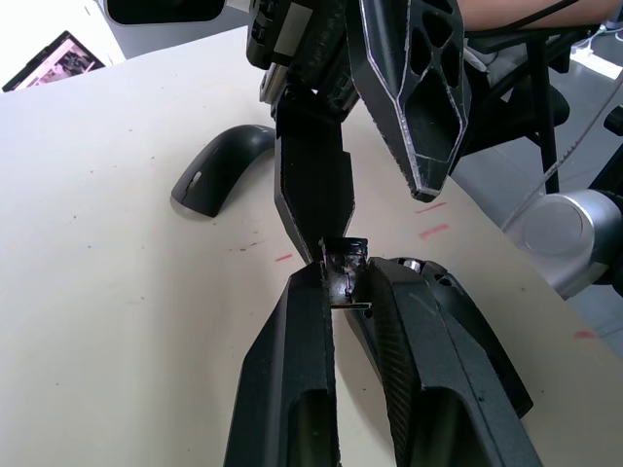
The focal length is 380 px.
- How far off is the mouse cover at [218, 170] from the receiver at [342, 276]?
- 225mm
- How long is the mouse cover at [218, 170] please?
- 94mm
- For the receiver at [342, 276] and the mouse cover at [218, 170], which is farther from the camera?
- The mouse cover
